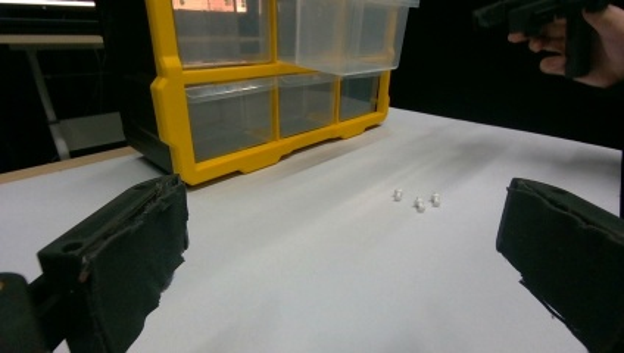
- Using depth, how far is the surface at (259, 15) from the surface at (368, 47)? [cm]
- 12.2 cm
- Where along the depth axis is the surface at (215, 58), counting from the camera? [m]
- 0.322 m
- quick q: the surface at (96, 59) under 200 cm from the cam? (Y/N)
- Y
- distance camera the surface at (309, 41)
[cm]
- 33.6 cm
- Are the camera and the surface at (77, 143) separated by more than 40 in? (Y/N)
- Y
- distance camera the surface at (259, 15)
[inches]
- 13.5 in
